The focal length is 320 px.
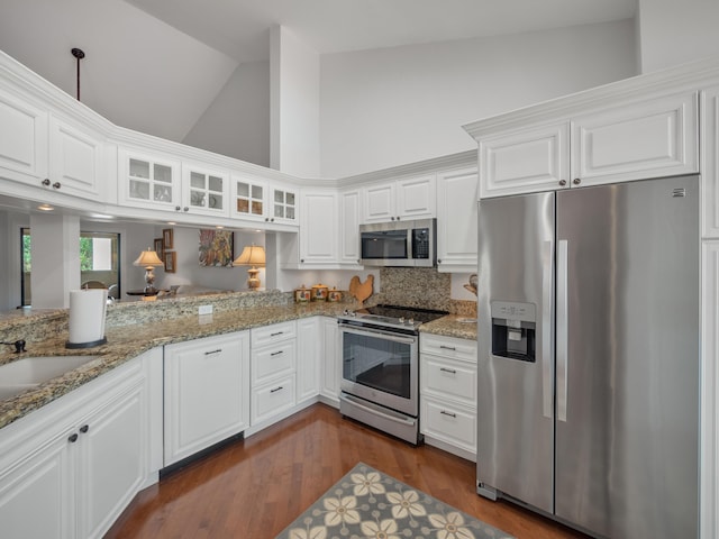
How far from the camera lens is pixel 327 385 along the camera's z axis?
10.0 ft

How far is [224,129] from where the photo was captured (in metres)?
4.71

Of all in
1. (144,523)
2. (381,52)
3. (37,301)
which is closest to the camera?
(144,523)

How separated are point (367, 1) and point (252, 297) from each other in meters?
2.83

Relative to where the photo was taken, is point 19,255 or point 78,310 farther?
point 19,255

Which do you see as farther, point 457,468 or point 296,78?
point 296,78

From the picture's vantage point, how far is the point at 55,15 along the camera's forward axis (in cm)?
296

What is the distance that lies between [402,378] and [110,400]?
1.84 meters

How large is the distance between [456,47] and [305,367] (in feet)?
10.7

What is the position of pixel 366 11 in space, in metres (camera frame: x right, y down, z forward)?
(0.06, -2.26, 2.83)

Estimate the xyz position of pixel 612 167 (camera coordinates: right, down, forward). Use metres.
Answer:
(1.20, -0.48, 1.53)

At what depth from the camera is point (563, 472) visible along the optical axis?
1.67m

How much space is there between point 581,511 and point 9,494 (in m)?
2.37

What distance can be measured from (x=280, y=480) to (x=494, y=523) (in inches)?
50.7

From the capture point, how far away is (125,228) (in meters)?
6.66

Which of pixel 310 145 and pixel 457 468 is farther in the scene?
pixel 310 145

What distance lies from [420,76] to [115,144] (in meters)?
2.65

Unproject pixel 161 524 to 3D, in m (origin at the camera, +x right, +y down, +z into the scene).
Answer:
(-1.05, 1.36, 1.72)

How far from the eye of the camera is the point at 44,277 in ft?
7.19

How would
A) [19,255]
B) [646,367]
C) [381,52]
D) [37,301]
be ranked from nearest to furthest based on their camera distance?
1. [646,367]
2. [37,301]
3. [381,52]
4. [19,255]

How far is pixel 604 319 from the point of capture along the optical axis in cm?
154

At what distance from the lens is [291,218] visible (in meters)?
3.32

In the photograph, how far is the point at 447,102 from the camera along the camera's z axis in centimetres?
302
